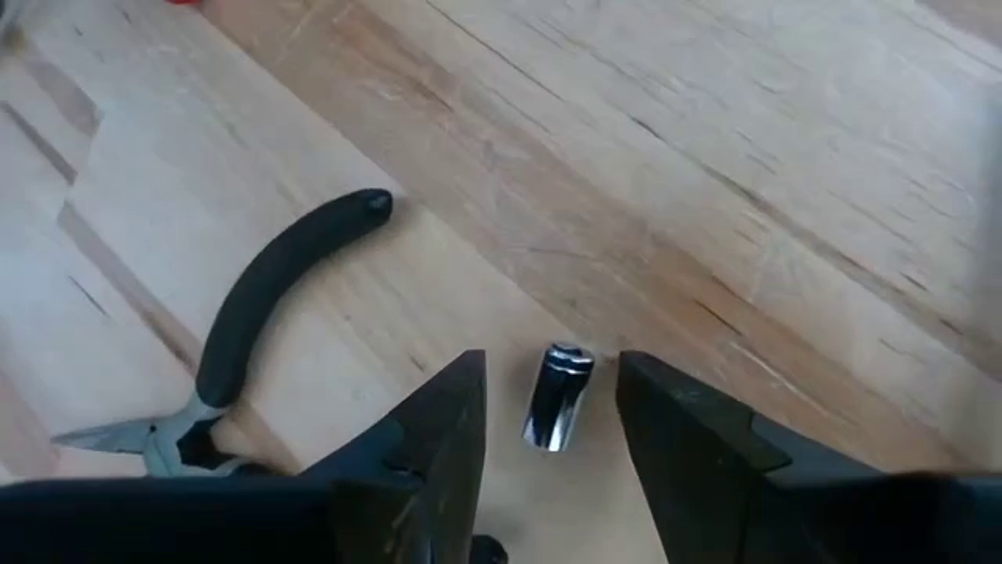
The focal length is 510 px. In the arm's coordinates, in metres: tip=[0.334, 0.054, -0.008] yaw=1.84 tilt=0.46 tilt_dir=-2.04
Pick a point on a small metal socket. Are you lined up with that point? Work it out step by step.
Small metal socket: at (558, 397)
Going straight down, the gripper lands at: (558, 370)
Error right in the picture ≈ 0.001 m
Error up in the picture ≈ -0.005 m
Picture right, in the arm's axes = (cos(yaw), sin(yaw)) = (cos(1.84), sin(1.84)) = (-0.266, 0.964)
Picture up, in the arm's axes = (-sin(yaw), cos(yaw)) = (-0.964, -0.266)
Move = error right · picture right + error up · picture up = 0.001 · (-0.266, 0.964) + (-0.005) · (-0.964, -0.266) = (0.005, 0.002) m
New position = tip + move = (0.334, 0.054) + (0.005, 0.002) = (0.339, 0.056) m
Length of the move = √(0.005² + 0.002²) = 0.005 m
Lined up (within 0.02 m)? 0.005 < 0.02, so yes
